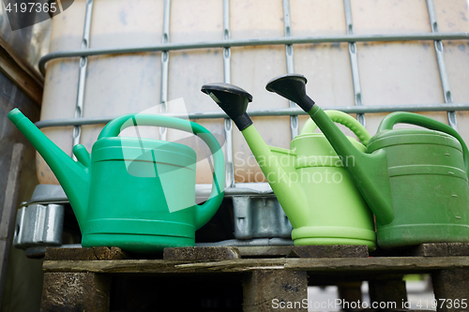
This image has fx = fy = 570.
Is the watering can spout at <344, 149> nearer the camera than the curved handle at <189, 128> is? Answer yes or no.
Yes

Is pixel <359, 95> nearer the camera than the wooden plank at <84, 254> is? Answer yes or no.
No

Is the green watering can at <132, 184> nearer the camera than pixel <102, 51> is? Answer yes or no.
Yes

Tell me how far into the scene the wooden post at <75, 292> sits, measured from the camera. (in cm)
118.6 cm

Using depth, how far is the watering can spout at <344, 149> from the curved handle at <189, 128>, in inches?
17.0 in

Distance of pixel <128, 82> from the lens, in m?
1.753 m

